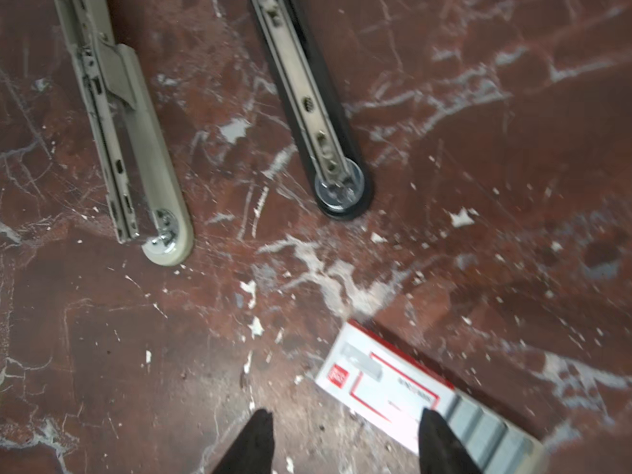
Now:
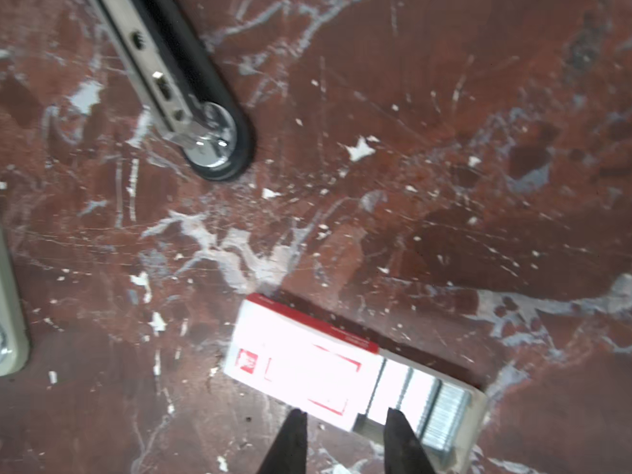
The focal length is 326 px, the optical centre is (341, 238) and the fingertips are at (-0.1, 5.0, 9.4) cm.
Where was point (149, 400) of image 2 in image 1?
[234, 394]
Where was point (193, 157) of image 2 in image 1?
[322, 196]
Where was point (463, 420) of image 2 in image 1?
[521, 465]
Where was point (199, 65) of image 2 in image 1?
[341, 126]
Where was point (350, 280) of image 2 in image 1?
[436, 323]
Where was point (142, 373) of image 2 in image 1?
[232, 368]
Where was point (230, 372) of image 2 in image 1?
[320, 382]
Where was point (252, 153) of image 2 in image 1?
[369, 203]
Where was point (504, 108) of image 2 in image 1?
[586, 210]
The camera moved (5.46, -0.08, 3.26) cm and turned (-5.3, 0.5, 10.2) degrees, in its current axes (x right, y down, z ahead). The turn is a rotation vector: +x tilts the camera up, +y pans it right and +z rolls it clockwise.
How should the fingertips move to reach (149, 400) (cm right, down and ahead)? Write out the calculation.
Match in image 1: (234, 394)
Lens distortion: small
With the camera's turn undone = (234, 394) rotated by (5.3, -0.5, -10.2) degrees = (261, 375)
Disparity in x = 261 − 149 = 112 px
Pixels from centre = 261 − 341 = -80 px
Depth = (focal length × move right − pixels from centre × move ahead) ÷ disparity = (326 × 5.46 − (-80) × 3.26) ÷ 112 = (1779.96 − (-260.8)) ÷ 112 = 2040.76 ÷ 112 = 18.2 cm
Right of the camera ≈ -10.7 cm
Down from the camera ≈ 8.5 cm
From the fingertips = (right, down, depth) − fingertips = (-10.7, 8.5, 18.2) − (-0.1, 5.0, 9.4) = (-10.6, 3.5, 8.8) cm
Would closing now pinch that exact spot? no
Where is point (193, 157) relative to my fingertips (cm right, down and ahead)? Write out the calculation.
Match in image 1: (322, 196)
Lens distortion: small
With the camera's turn undone = (322, 196) rotated by (5.3, -0.5, -10.2) degrees = (309, 169)
Disparity in x = 309 − 193 = 116 px
Pixels from centre = 309 − 341 = -32 px
Depth = (focal length × move right − pixels from centre × move ahead) ÷ disparity = (326 × 5.46 − (-32) × 3.26) ÷ 116 = (1779.96 − (-104.32)) ÷ 116 = 1884.28 ÷ 116 = 16.2 cm
Right of the camera ≈ -7.4 cm
Down from the camera ≈ -3.8 cm
From the fingertips = (right, down, depth) − fingertips = (-7.4, -3.8, 16.2) − (-0.1, 5.0, 9.4) = (-7.3, -8.8, 6.8) cm
Would closing now pinch that exact spot? no
